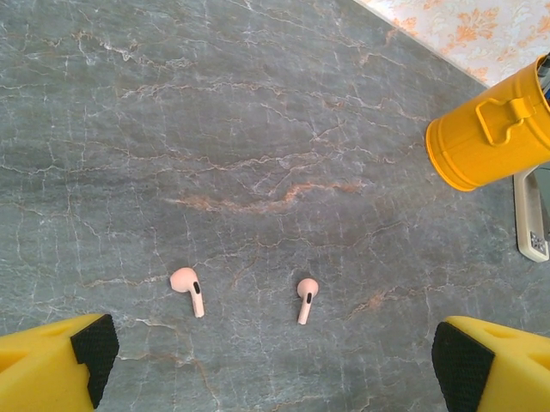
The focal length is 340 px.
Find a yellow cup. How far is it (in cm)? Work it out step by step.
Pixel: (493, 137)
Edges: (479, 95), (523, 169)
Apparent size = √((523 - 479)² + (169 - 95)²) = 86 px
Actual size ≈ 8.2 cm
Distance from the camera = focal length · actual size / apparent size = 340 · 8.2 / 86 = 32.4 cm
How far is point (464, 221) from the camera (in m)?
0.364
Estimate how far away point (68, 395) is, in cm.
7.5
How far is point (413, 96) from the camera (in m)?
0.393
